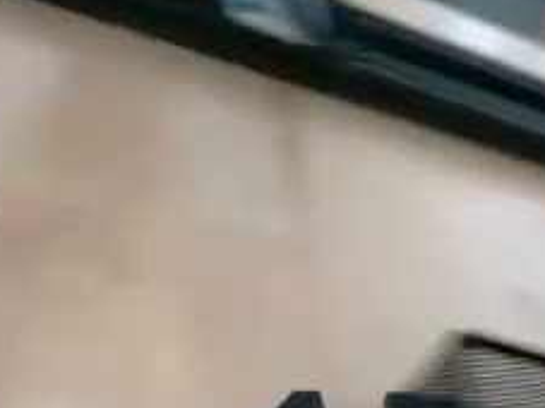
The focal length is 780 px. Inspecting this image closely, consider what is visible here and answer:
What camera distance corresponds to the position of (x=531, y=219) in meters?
0.383

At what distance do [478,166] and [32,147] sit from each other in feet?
0.748

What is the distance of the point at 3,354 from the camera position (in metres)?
0.202

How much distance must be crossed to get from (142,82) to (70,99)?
38 mm

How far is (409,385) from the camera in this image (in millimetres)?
257

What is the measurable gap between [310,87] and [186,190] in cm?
12.0

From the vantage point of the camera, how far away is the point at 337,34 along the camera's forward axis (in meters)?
0.383

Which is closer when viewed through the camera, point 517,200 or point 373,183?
point 373,183

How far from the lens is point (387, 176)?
354mm

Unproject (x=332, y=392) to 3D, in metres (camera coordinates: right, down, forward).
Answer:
(0.019, 0.060, 0.241)

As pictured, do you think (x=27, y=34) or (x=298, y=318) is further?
(x=27, y=34)

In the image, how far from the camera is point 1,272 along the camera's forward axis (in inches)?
8.73

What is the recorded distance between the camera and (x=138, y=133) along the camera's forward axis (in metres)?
0.299

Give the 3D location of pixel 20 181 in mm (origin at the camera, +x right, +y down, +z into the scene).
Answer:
(-81, -7, 253)

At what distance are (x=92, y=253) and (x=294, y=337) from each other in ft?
0.230

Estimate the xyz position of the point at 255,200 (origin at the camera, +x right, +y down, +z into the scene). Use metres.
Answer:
(-0.006, -0.001, 0.299)

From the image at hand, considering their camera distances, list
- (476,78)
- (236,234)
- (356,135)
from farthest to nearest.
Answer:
1. (476,78)
2. (356,135)
3. (236,234)

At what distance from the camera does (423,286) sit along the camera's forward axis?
0.303m

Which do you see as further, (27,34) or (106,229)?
(27,34)

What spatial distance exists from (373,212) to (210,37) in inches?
4.36

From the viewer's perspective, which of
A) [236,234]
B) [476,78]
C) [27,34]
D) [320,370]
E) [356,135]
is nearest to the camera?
[320,370]

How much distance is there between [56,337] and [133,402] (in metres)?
0.028

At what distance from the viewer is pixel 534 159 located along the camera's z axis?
1.412 feet
